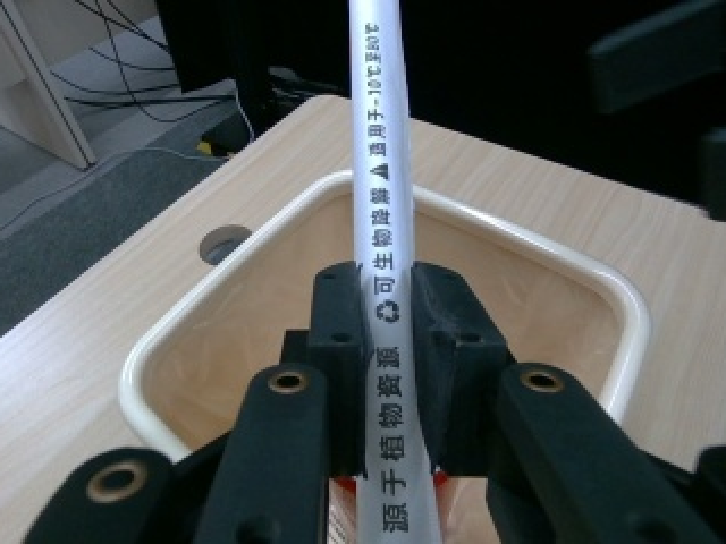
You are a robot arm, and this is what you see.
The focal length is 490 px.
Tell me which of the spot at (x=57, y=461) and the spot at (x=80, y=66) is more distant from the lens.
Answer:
Probably the spot at (x=80, y=66).
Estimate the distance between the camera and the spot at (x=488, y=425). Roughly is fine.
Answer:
Estimated at 8cm.
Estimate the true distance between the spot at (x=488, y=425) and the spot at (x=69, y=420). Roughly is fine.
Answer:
The distance is about 34cm.
